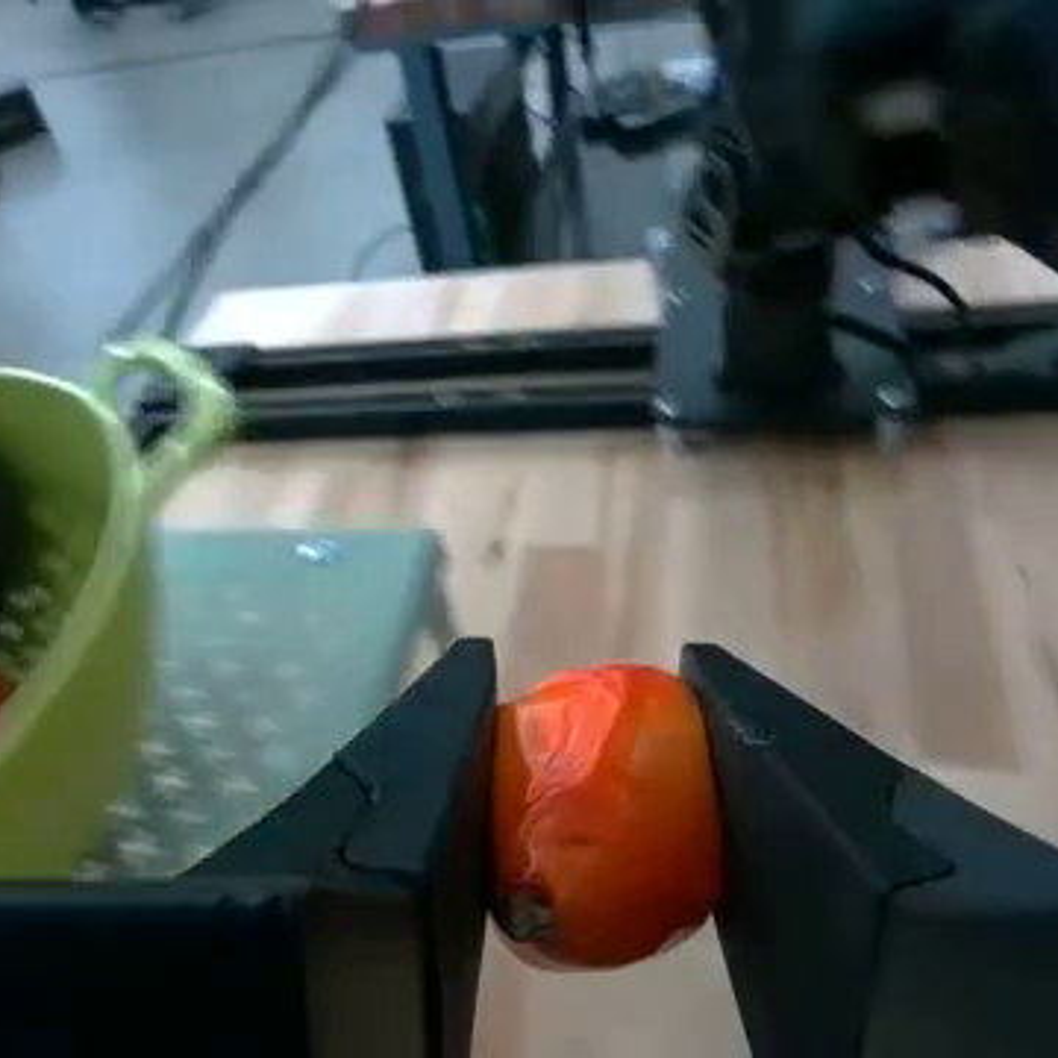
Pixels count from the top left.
- In the real world, how wide is the fruit @ <606, 833>? Answer in mm.
- Something like 19 millimeters.
- What's the camera's distance to the fruit @ <606, 833>? Answer in mm.
- Its depth is about 76 millimeters.
